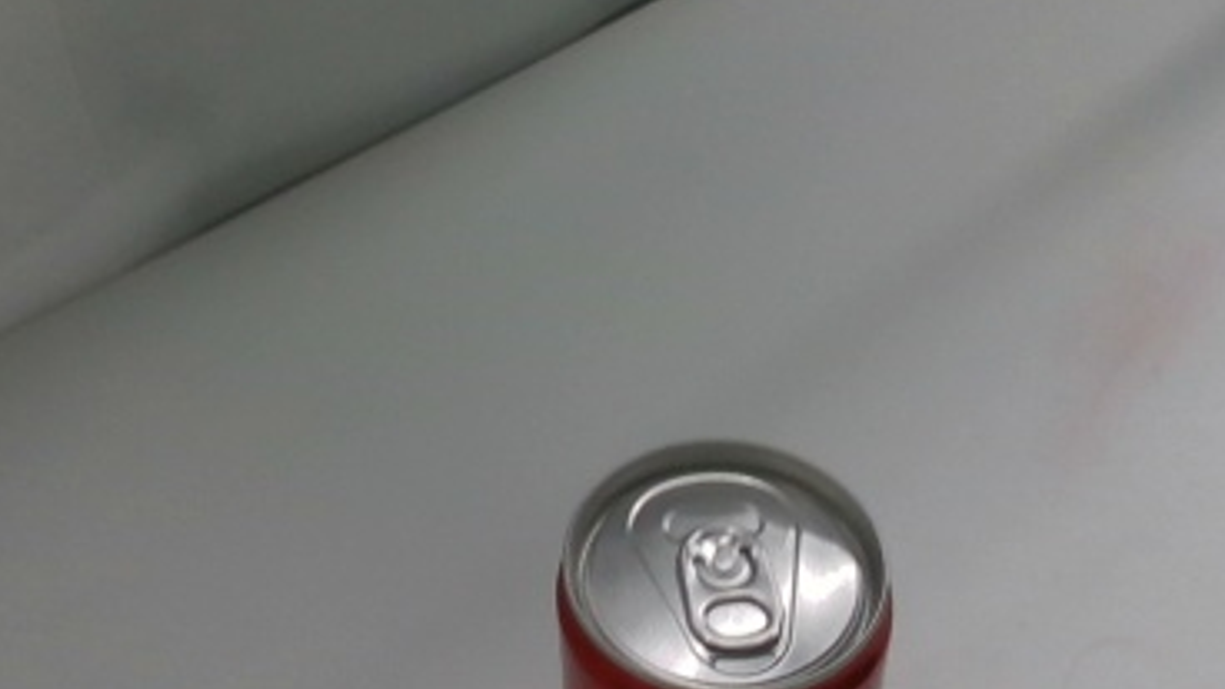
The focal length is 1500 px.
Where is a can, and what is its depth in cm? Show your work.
Position in the image: (724, 584)
Endpoints: (564, 665), (883, 665)
Size in the image = 883 − 564 = 319 px
Physical size ≈ 4.8 cm
Distance = focal length × physical size ÷ size in the image = 1500 × 4.8 ÷ 319 = 22.6 cm
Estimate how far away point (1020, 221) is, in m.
0.500
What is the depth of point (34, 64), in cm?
44.4
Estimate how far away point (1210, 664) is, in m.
0.381
